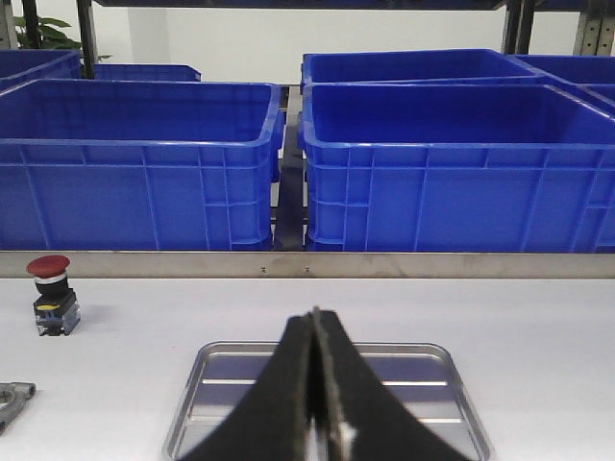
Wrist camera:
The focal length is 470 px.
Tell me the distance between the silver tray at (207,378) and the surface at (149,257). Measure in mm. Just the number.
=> 230
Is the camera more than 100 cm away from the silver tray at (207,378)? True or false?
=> false
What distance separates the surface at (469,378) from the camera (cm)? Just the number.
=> 42.8
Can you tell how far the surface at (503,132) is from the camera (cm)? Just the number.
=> 84.6
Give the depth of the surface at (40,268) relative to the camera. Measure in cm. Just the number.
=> 46.5
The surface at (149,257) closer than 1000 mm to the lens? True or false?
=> true
